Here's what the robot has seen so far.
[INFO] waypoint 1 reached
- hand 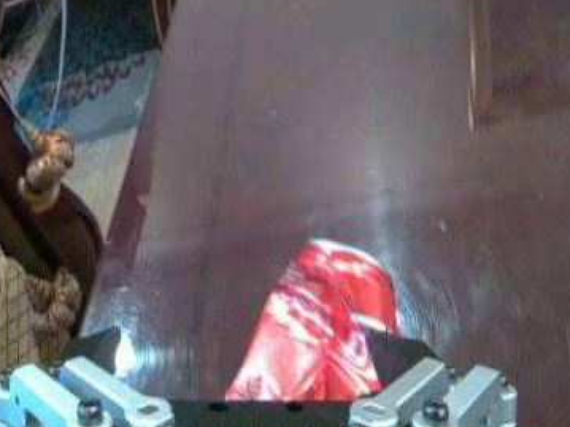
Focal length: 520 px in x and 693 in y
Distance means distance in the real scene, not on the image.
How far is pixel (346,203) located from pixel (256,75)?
168 millimeters

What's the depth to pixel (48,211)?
939 millimeters

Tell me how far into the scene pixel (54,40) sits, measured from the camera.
1865 millimeters

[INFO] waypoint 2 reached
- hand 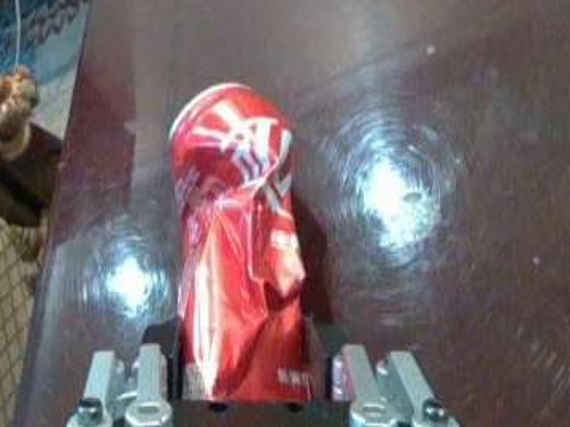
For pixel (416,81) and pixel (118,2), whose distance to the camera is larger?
pixel (118,2)

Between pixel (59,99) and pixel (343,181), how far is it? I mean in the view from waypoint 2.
1256 millimeters

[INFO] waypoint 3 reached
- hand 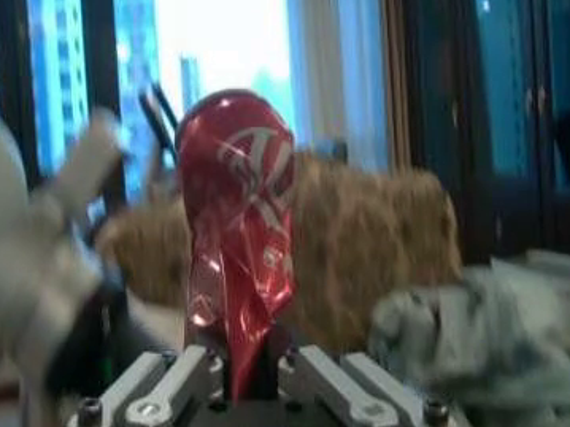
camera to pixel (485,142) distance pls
2831 millimeters

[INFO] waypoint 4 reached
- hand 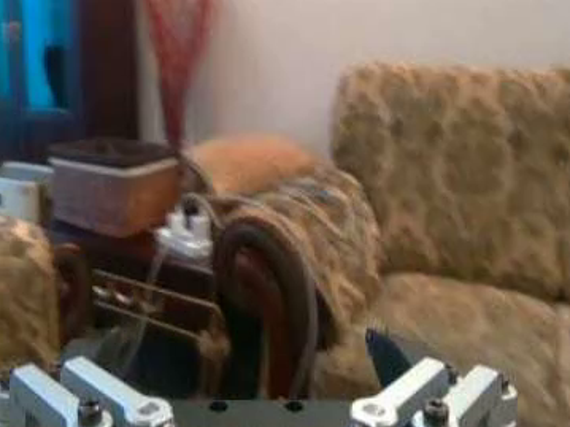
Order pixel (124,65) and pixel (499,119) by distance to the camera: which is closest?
pixel (499,119)

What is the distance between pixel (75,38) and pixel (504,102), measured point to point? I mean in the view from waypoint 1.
1759 millimeters

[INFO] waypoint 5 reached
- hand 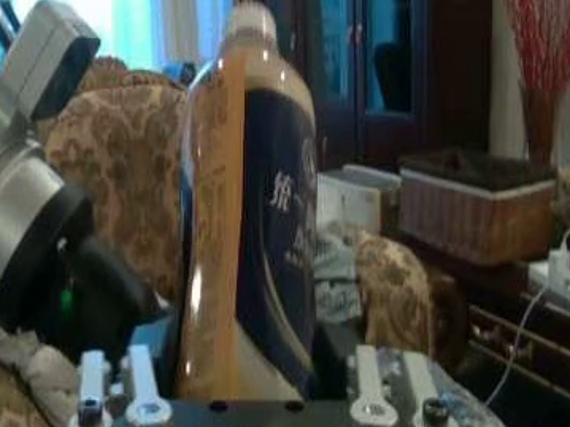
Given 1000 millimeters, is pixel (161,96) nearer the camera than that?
no

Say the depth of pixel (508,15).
2230 millimeters

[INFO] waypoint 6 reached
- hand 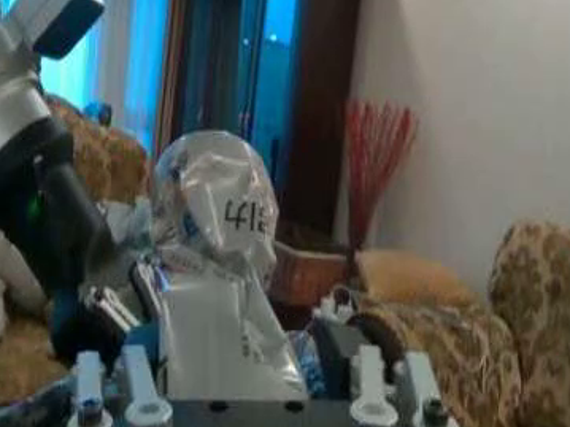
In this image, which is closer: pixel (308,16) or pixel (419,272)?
pixel (419,272)

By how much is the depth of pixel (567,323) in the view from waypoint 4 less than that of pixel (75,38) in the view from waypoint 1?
292 millimeters

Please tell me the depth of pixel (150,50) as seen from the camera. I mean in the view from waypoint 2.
394 millimeters

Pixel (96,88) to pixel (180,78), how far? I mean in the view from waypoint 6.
675 millimeters

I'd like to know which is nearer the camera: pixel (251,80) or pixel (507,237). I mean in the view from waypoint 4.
pixel (507,237)

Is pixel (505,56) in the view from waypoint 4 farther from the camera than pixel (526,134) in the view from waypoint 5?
no

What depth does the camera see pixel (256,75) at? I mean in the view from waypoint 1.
502 millimeters

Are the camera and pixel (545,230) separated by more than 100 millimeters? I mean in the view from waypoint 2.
yes

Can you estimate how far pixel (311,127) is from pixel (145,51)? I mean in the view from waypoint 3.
1154 millimeters

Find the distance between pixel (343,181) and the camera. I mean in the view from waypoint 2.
281 millimeters

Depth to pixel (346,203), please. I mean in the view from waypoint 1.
385 millimeters

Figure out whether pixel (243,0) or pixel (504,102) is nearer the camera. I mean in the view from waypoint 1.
pixel (504,102)

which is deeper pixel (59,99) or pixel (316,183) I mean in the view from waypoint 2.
pixel (59,99)

